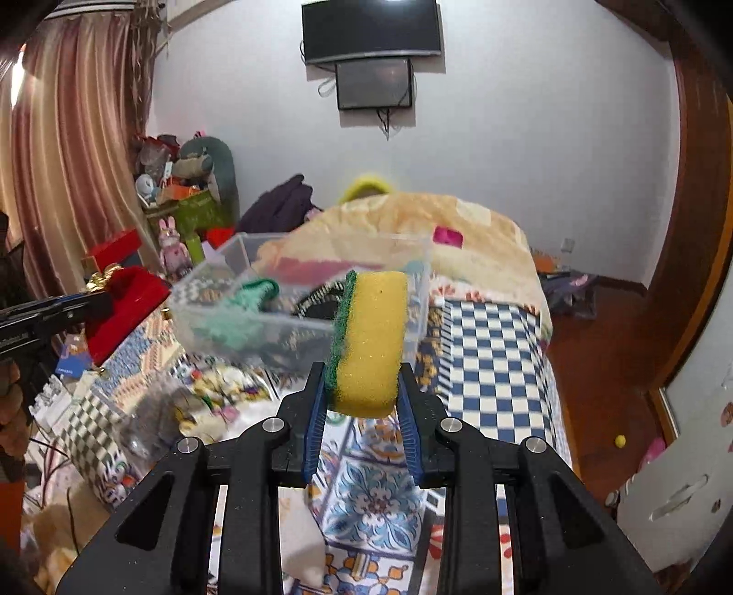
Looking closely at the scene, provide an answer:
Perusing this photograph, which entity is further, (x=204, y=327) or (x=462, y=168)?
(x=462, y=168)

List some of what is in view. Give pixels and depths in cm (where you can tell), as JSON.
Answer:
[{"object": "green cloth", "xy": [243, 307]}, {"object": "beige blanket", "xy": [458, 224], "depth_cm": 76.5}, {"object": "clear plastic bin", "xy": [415, 293]}, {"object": "wardrobe door", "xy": [697, 256]}, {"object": "yellow sponge", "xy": [374, 341], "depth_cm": 11.6}]

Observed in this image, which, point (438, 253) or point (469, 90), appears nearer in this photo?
point (438, 253)

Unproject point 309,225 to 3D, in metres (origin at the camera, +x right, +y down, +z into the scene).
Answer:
(-0.158, -0.253, 0.886)

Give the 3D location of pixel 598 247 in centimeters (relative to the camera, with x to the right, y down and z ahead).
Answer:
(160.7, -37.7, 135.4)

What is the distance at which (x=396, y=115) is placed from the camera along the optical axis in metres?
1.271

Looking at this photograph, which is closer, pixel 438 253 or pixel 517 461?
pixel 517 461

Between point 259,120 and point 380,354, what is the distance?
6.024 ft

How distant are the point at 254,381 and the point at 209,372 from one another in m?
0.074

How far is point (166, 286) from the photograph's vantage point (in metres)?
0.165

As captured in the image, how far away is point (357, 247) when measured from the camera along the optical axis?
1.092 ft

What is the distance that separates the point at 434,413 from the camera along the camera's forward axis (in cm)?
8.3

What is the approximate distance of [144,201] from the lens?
1377 mm

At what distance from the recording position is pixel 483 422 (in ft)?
0.655

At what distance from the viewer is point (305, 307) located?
0.280m

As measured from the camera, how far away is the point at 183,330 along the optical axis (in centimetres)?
25.6

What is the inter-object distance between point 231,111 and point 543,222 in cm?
207.1

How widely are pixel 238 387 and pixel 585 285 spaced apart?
1.538 meters
